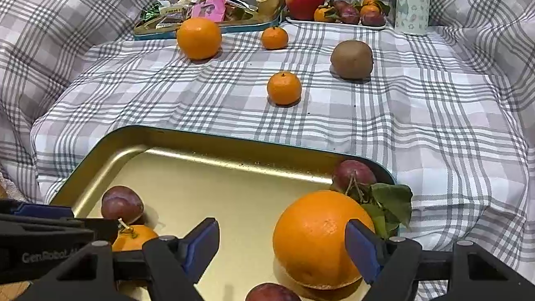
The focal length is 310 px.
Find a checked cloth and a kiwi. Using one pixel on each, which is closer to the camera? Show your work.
Checked cloth: at (443, 125), depth ≈ 31.0 cm
Kiwi: at (351, 59), depth ≈ 36.5 cm
Compare the depths: 31.0 < 36.5
Answer: checked cloth
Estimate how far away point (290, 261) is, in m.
0.189
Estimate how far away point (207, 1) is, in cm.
53.0
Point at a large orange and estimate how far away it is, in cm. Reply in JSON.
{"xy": [319, 237], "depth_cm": 18.2}
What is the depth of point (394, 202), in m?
0.205
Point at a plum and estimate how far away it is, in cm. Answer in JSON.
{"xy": [350, 170], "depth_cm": 26.3}
